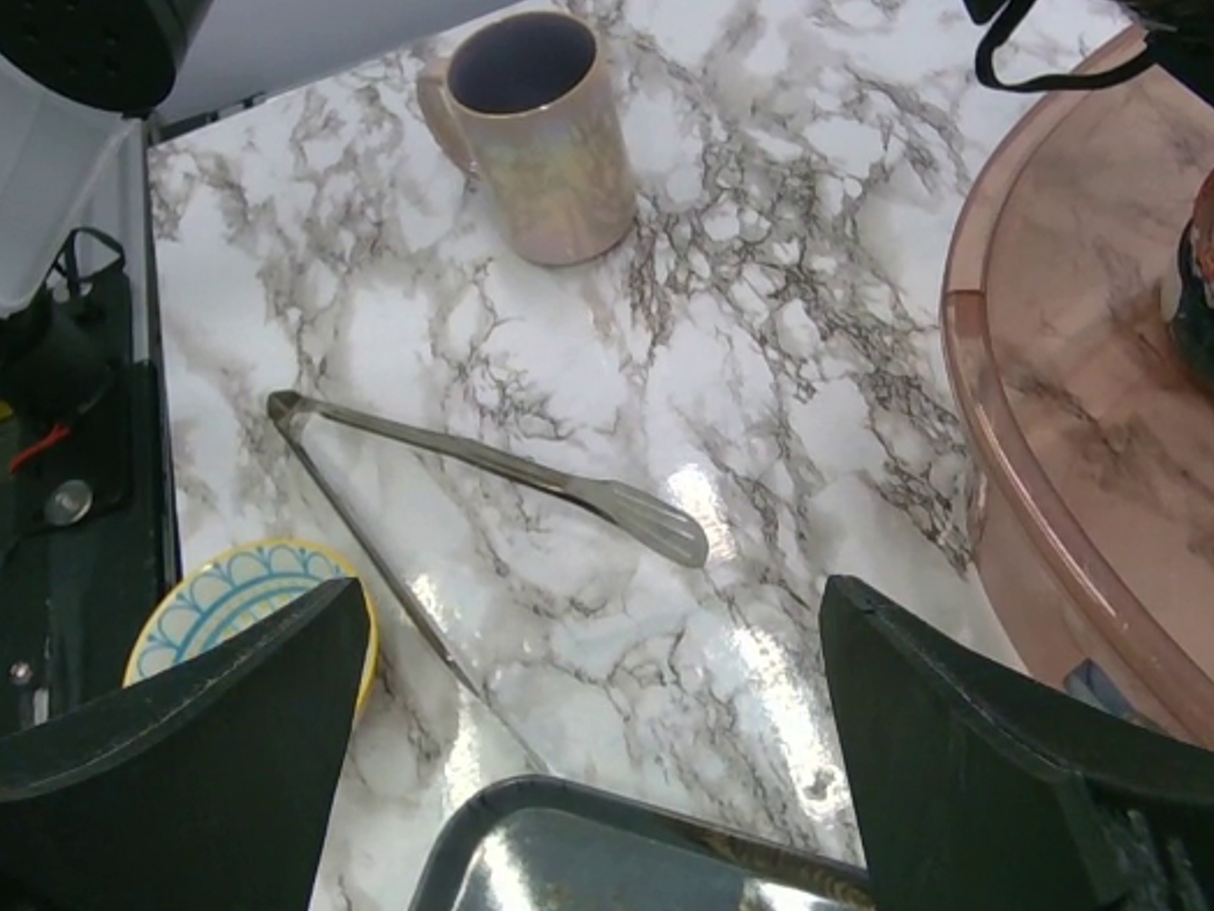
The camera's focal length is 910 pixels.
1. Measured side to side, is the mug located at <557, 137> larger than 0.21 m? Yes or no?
No.
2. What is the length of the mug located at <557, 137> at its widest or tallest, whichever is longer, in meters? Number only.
0.136
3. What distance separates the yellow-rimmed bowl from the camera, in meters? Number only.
0.441
